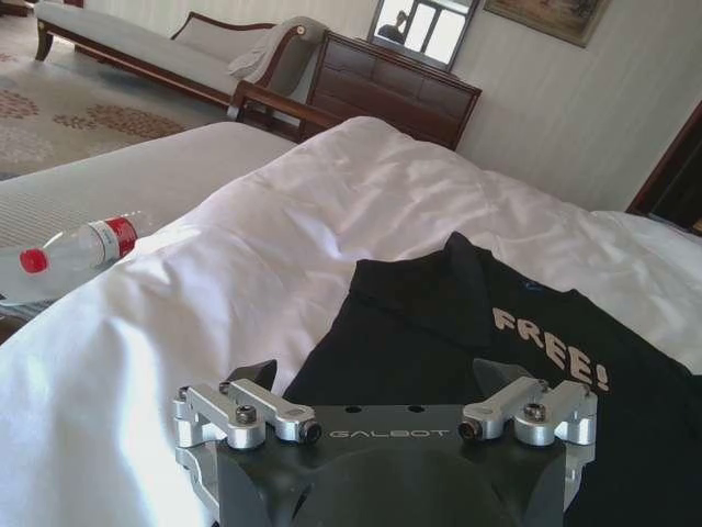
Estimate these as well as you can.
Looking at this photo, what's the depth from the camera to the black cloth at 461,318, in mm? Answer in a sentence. It's roughly 517mm from the lens.
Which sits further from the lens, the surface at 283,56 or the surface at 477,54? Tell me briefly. Farther: the surface at 477,54
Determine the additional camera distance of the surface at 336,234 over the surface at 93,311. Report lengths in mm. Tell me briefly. 315mm, approximately.
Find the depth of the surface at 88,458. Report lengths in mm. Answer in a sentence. The surface at 88,458 sits about 243mm away.
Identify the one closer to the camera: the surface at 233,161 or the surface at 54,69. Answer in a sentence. The surface at 233,161 is nearer the lens.
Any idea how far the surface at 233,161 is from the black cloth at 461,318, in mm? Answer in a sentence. That's roughly 980mm.
